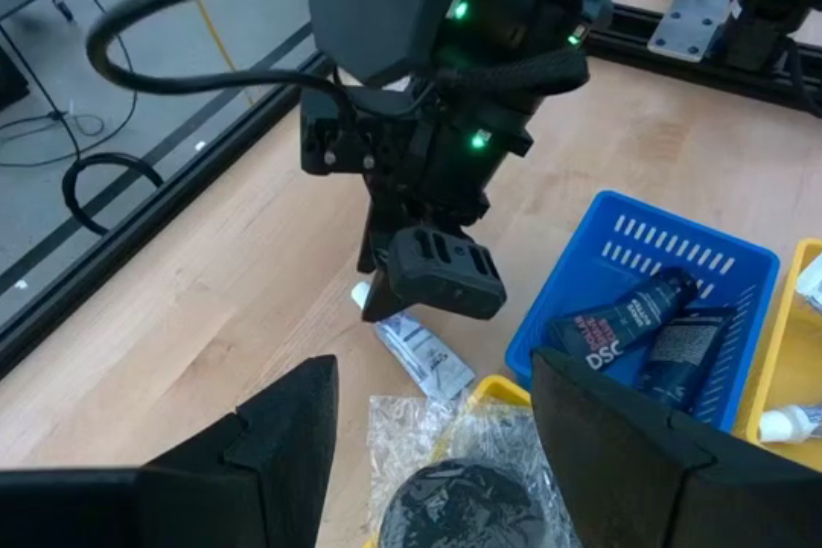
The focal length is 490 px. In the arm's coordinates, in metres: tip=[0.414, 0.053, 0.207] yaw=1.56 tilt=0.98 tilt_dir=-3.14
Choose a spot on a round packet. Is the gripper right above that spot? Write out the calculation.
Round packet: pixel (451, 495)
Going straight down, the gripper lands at: (418, 500)
Gap right in the picture ~ 0.015 m
Gap up in the picture ~ 0.001 m
Picture right, in the arm's axes = (cos(yaw), sin(yaw)) = (cos(1.56), sin(1.56)) = (0.011, 1.000)
Picture up, in the arm's axes = (-sin(yaw), cos(yaw)) = (-1.000, 0.011)
Move = gap right * picture right + gap up * picture up = 0.015 * (0.011, 1.000) + 0.001 * (-1.000, 0.011) = (-0.001, 0.015) m
New position = tip + move = (0.414, 0.053) + (-0.001, 0.015) = (0.413, 0.068) m
Distance to move = sqrt((-0.001)**2 + 0.015**2) = 0.015 m
Lined up (within 0.02 m)? 0.015 < 0.02, so yes
